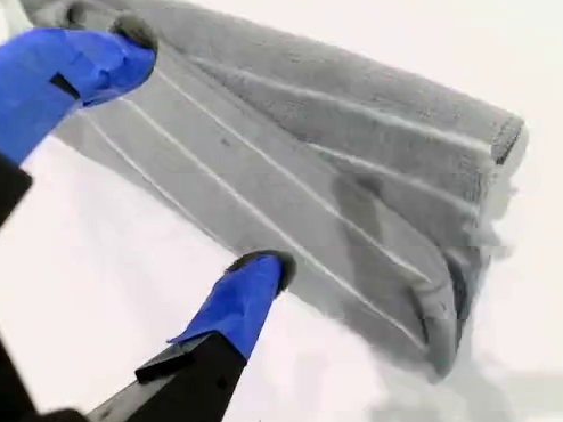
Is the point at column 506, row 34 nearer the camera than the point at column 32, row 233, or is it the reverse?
The point at column 506, row 34

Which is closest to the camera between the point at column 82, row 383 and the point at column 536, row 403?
The point at column 536, row 403

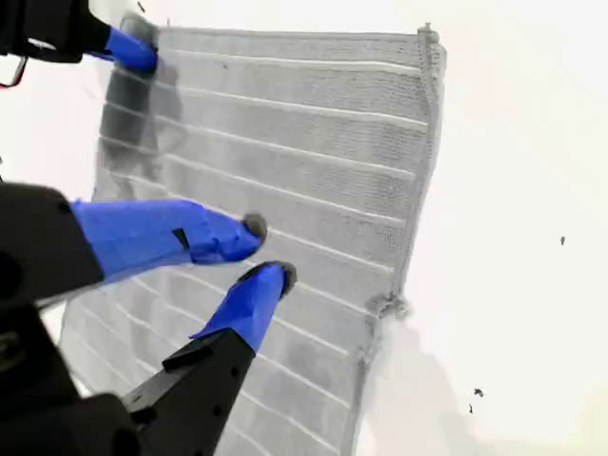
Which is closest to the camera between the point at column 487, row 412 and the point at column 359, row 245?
The point at column 487, row 412

